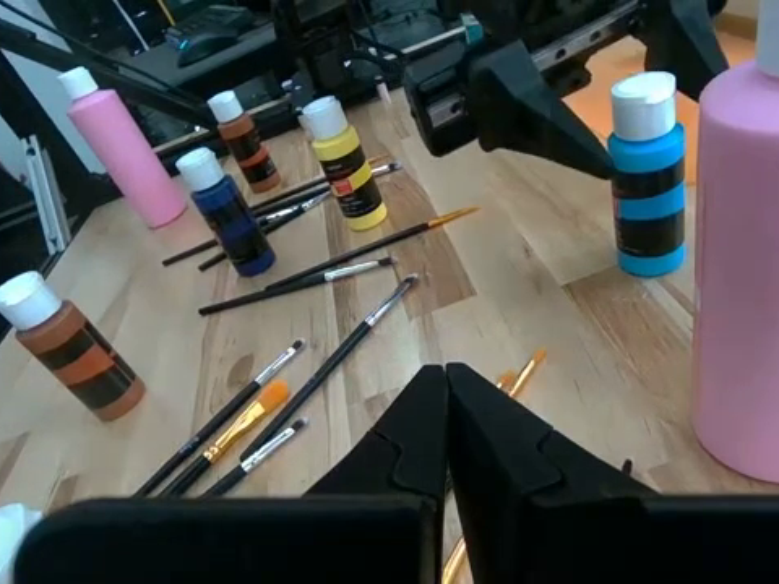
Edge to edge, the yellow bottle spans 3.0 centimetres.
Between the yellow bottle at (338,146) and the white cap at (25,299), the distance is 21.0 centimetres.
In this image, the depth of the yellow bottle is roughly 36.9 centimetres.
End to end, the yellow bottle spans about 10.1 centimetres.
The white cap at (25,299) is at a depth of 28.1 centimetres.
